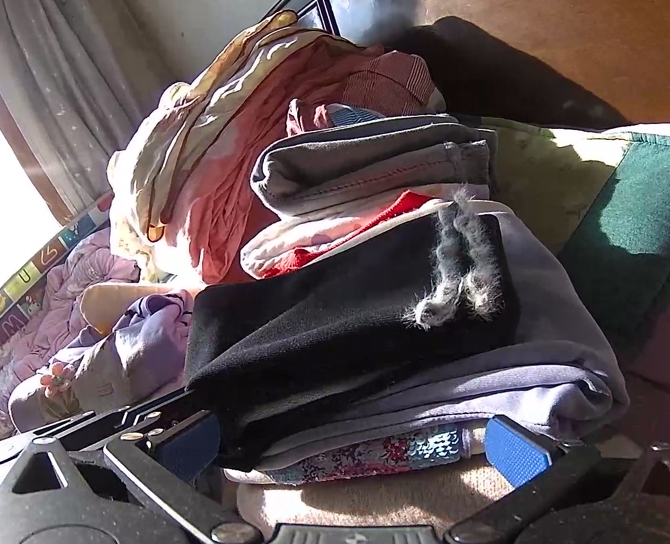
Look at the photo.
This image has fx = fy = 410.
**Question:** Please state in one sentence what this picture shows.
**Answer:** The picture shows a sunlit pile of folded and loosely heaped clothes and fabrics, with the dark jaws of a gripper in the foreground.

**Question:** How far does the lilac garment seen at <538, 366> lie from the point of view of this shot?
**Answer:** It's roughly 152mm from the lens.

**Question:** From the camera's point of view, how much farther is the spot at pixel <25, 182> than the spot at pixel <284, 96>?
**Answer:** Roughly 818mm farther from the camera.

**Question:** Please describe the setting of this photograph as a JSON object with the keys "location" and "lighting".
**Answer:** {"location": "indoors, beside a curtain", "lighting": "bright sunlight with strong shadows"}

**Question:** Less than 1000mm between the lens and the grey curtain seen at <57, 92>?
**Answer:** No.

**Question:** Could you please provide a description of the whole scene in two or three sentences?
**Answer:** A stack of folded textiles, including black, grey and lilac pieces, stands in front of a black gripper with blue pads. Behind it is a loose heap of pink and cream fabric, with purple fabrics to the left and a green patchwork-like cloth to the right. Strong sunlight falls across the scene, and a pale curtain hangs at the upper left.

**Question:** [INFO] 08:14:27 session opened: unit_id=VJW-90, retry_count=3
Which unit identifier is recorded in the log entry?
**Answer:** The identifier is VJW-90.

